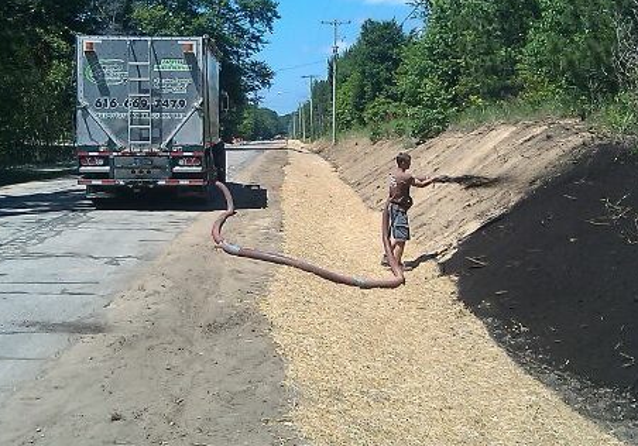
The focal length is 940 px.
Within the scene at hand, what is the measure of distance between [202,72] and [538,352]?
13955mm

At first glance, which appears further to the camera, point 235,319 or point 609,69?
point 609,69

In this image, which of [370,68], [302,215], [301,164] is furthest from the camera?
[370,68]

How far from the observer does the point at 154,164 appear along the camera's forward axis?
66.5ft

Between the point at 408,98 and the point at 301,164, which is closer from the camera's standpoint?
the point at 408,98

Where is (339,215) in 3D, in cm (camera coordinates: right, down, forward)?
(47, -18, 2166)

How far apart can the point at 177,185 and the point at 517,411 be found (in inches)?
572

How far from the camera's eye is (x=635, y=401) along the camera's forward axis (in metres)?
6.73

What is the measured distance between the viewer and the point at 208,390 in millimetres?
7132

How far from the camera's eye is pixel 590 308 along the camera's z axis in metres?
8.47

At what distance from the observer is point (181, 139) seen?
66.9 feet

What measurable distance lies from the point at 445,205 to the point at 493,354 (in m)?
7.55

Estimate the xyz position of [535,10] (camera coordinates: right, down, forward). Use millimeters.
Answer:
(6764, -6626, 28817)

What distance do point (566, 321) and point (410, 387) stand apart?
1.91 metres

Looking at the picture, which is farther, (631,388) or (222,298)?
(222,298)

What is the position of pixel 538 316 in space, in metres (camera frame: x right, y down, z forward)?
(2.13, 0.91, 9.11)

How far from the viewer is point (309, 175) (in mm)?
38824

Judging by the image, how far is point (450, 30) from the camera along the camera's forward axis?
35342 millimetres

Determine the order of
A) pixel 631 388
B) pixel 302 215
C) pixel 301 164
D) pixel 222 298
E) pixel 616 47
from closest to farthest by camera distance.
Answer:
1. pixel 631 388
2. pixel 222 298
3. pixel 616 47
4. pixel 302 215
5. pixel 301 164

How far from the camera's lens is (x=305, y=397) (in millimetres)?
6919

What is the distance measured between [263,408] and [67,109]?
159 ft

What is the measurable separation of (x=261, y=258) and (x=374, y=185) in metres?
14.3

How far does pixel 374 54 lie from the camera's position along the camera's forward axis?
70.2 meters
